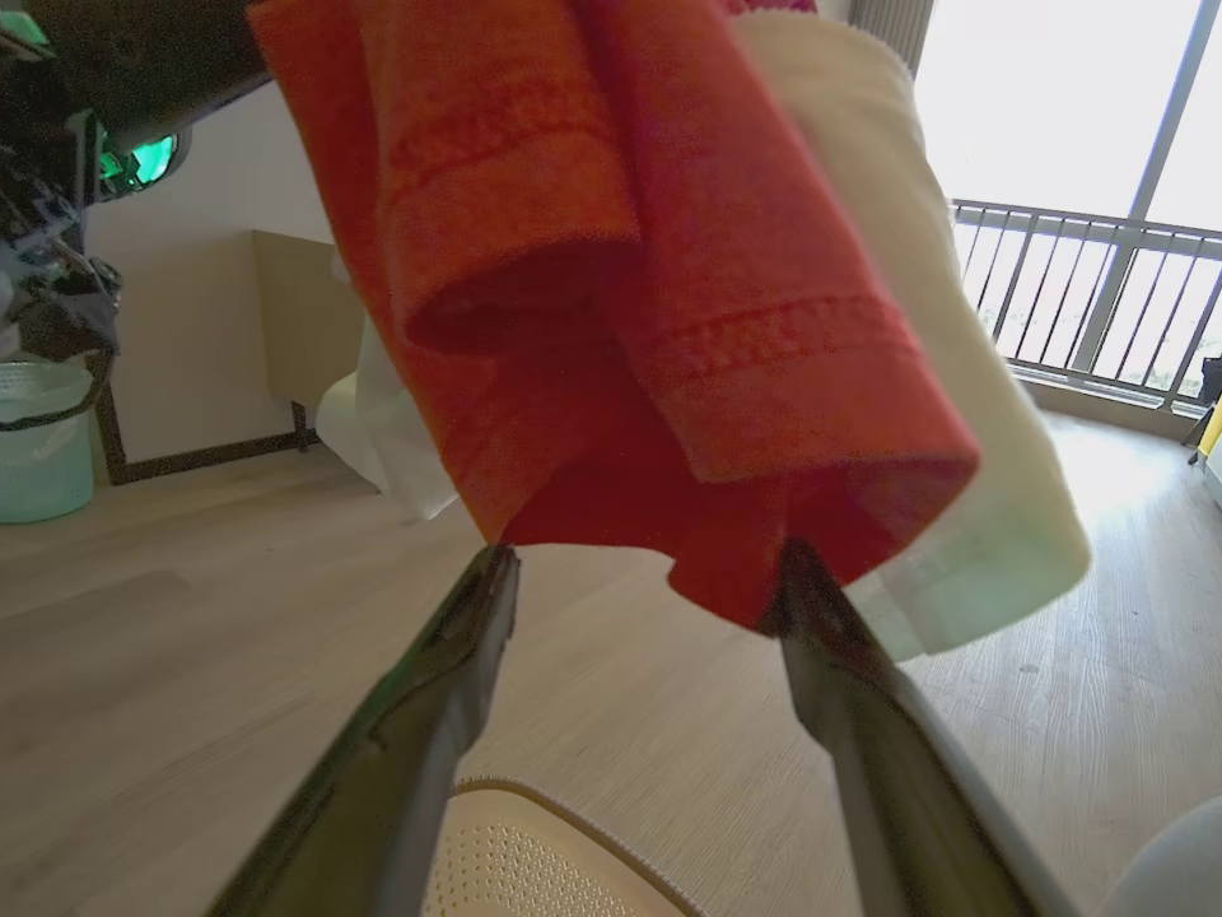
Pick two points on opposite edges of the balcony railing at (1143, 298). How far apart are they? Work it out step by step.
True size ≈ 76.5 cm
Edges: (1130, 398), (1154, 223)
Apparent size = √((1154 - 1130)² + (398 - 223)²) = 177 px
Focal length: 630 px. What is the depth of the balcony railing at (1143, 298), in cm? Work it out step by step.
Distance from the camera = focal length × true size / apparent size = 630 × 76.5 / 177 = 272.3 cm
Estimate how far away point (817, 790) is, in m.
0.748
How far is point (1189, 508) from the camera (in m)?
1.832
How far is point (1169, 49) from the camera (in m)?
2.514
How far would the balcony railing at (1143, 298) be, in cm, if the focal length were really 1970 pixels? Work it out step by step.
Distance from the camera = focal length × true size / apparent size = 1970 × 76.5 / 177 = 851.4 cm
